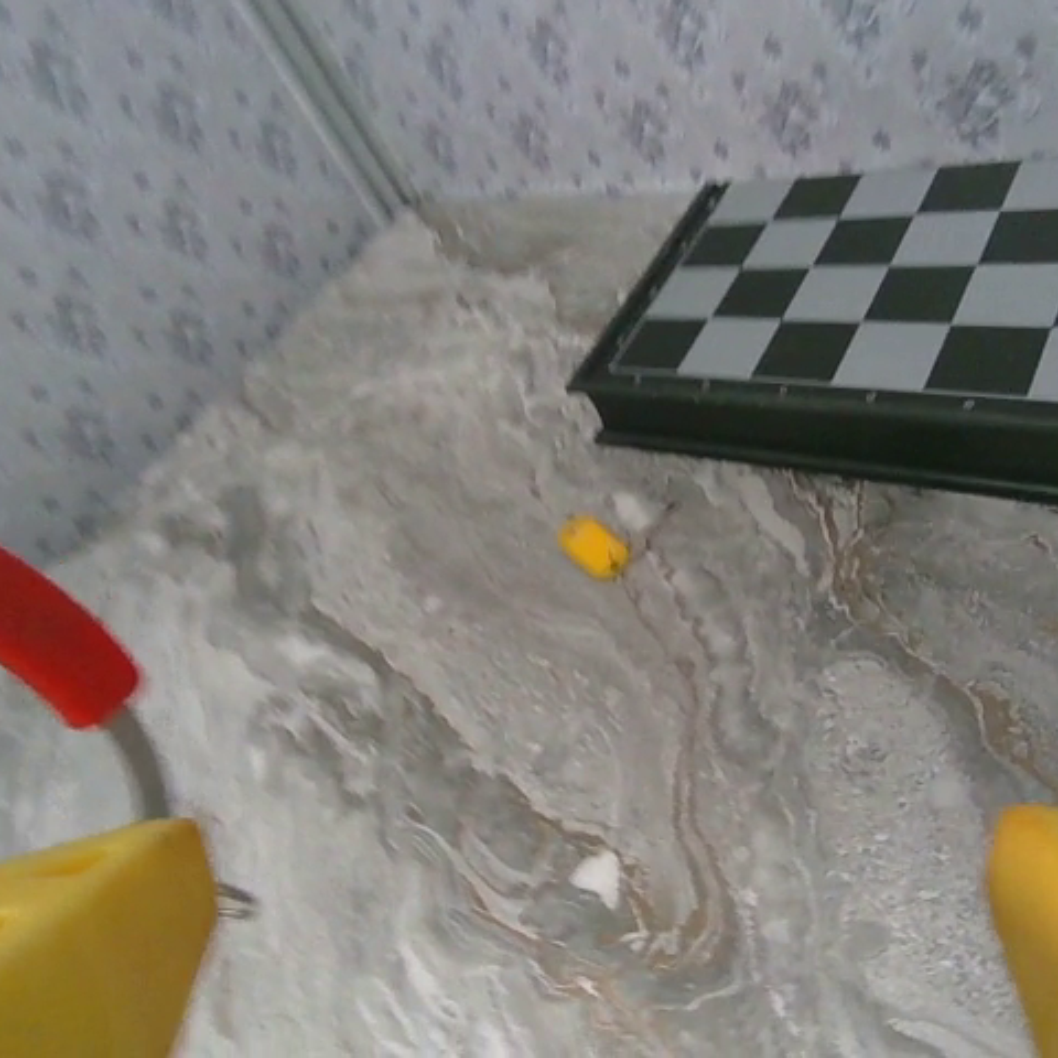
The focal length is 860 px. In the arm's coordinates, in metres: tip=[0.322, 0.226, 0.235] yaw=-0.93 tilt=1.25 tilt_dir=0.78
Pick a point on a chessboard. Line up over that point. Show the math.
Chessboard: pixel (1041, 329)
Where the gripper would land: below the image
Error right in the image ≈ 0.130 m
Error up in the image ≈ 0.261 m
Image right, in the arm's axes = (cos(yaw), sin(yaw)) = (cos(-0.93), sin(-0.93)) = (0.598, -0.802)
Image up, in the arm's axes = (-sin(yaw), cos(yaw)) = (0.802, 0.598)
Move = error right · image right + error up · image up = 0.130 · (0.598, -0.802) + 0.261 · (0.802, 0.598) = (0.287, 0.052) m
New position = tip + move = (0.322, 0.226) + (0.287, 0.052) = (0.609, 0.278) m
Distance to move = √(0.287² + 0.052²) = 0.292 m
Lined up to begin with (within 0.02 m)? 0.292 ≥ 0.02, so no
